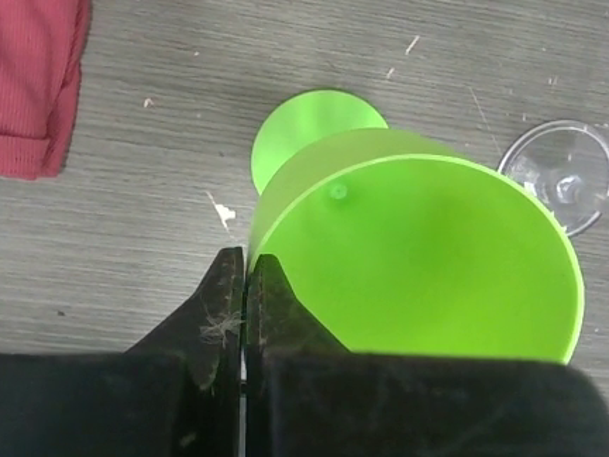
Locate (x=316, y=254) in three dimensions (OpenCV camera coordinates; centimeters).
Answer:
(0.4, 0.9, 20.0)

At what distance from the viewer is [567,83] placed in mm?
299

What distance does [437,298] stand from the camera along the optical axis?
18.1 centimetres

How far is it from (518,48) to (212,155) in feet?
0.545

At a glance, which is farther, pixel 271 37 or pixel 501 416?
pixel 271 37

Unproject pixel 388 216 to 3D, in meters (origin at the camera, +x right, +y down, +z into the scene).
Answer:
(0.029, -0.004, 0.198)

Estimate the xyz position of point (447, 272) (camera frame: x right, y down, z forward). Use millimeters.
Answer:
(45, 14, 181)

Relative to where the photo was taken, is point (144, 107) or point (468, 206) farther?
point (144, 107)

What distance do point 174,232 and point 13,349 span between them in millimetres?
115

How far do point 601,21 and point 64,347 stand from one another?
13.17 inches

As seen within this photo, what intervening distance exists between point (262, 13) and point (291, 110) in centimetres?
4.9

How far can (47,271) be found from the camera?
0.942 feet

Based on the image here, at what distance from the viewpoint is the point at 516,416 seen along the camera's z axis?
3.4cm

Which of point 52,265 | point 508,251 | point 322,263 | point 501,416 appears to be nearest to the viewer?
point 501,416

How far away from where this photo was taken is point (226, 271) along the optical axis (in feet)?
0.406

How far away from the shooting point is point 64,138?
0.857 feet

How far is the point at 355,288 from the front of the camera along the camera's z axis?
0.640 ft

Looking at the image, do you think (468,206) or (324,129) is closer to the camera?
(468,206)

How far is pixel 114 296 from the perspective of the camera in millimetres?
298

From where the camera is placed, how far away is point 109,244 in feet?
0.945

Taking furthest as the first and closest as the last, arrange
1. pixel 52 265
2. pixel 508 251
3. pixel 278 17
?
pixel 52 265 → pixel 278 17 → pixel 508 251

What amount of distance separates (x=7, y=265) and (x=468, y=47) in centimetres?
26.7

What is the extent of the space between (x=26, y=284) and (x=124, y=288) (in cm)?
5.3
